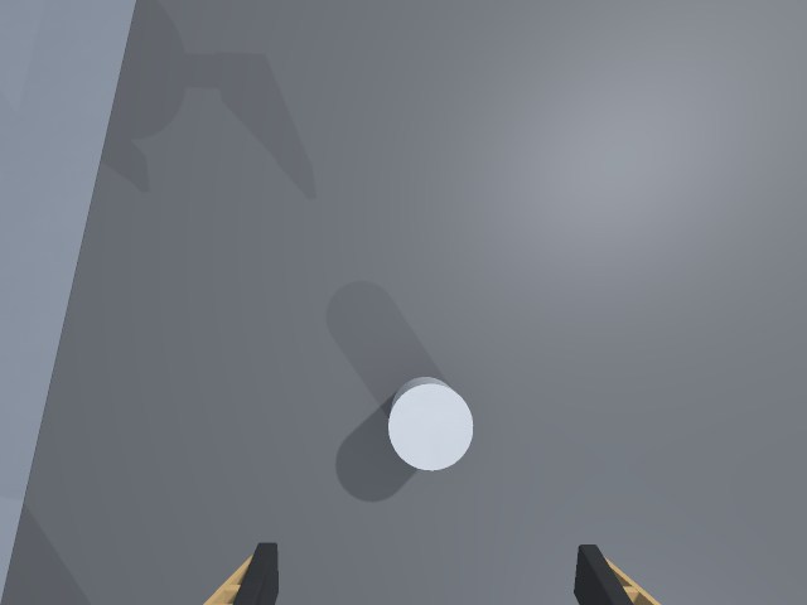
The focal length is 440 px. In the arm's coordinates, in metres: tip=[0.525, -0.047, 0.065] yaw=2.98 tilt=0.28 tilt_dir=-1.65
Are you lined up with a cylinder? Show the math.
Cylinder: at (429, 424)
Going straight down, the gripper lands at: (414, 451)
Offset right in the picture ≈ 0.006 m
Offset up in the picture ≈ 0.028 m
Picture right, in the arm's axes = (cos(yaw), sin(yaw)) = (cos(2.98), sin(2.98)) = (-0.987, 0.161)
Picture up, in the arm's axes = (-sin(yaw), cos(yaw)) = (-0.161, -0.987)
Move = offset right × picture right + offset up × picture up = 0.006 × (-0.987, 0.161) + 0.028 × (-0.161, -0.987) = (-0.010, -0.027) m
Target = tip + move = (0.525, -0.047) + (-0.010, -0.027) = (0.515, -0.074) m
Length of the move = √((-0.010)² + (-0.027)²) = 0.029 m
Lined up (within 0.02 m)? 0.029 ≥ 0.02, so no
